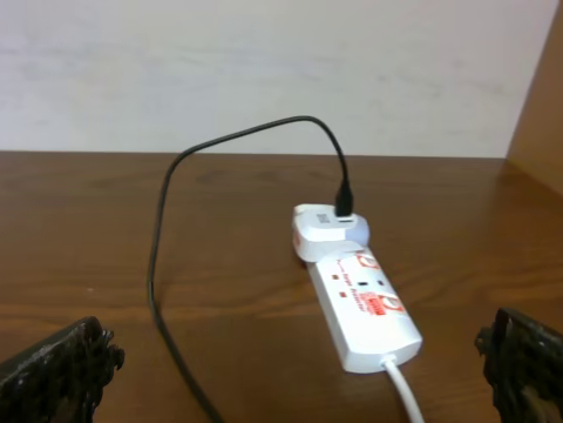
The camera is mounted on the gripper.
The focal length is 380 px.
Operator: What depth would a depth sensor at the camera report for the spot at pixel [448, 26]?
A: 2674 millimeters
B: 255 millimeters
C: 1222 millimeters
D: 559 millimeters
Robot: D: 559 millimeters
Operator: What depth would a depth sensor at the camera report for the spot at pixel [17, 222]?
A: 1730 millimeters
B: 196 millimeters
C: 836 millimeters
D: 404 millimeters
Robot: D: 404 millimeters
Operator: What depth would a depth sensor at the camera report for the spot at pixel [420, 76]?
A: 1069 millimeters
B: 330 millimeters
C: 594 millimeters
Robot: C: 594 millimeters
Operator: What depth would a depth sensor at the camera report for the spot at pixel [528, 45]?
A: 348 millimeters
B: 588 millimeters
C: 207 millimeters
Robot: B: 588 millimeters
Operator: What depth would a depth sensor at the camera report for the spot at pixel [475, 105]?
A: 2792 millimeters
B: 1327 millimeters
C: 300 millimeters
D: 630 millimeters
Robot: D: 630 millimeters
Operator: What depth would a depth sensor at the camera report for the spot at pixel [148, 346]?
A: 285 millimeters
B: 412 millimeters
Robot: A: 285 millimeters
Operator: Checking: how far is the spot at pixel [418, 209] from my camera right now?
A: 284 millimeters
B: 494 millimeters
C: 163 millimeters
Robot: B: 494 millimeters
